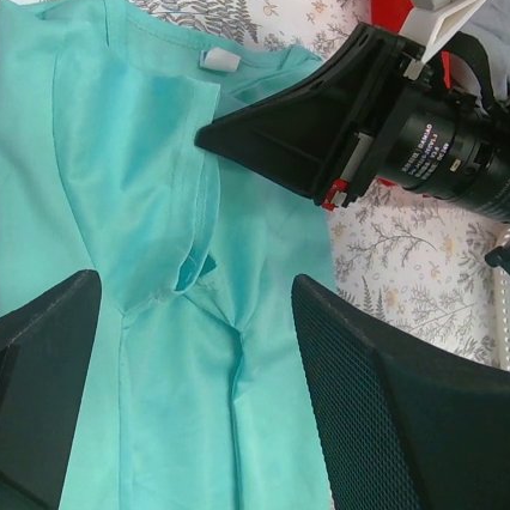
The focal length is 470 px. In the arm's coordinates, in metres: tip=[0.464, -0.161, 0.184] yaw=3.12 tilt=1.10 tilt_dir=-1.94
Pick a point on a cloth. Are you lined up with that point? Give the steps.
Cloth: pixel (196, 419)
Where the gripper would land if lowered straight down: (47, 282)
Offset right in the image ≈ 0.110 m
Offset up in the image ≈ -0.098 m
Image right, in the arm's axes = (cos(yaw), sin(yaw)) = (cos(3.12), sin(3.12)) = (-1.000, 0.022)
Image up, in the arm's axes = (-sin(yaw), cos(yaw)) = (-0.022, -1.000)
Move = offset right × image right + offset up × image up = 0.110 × (-1.000, 0.022) + (-0.098) × (-0.022, -1.000) = (-0.108, 0.100) m
Goal = tip + move = (0.464, -0.161) + (-0.108, 0.100) = (0.356, -0.061) m
Distance to move = √((-0.108)² + 0.100²) = 0.147 m
Lined up (within 0.02 m)? 0.147 ≥ 0.02, so no
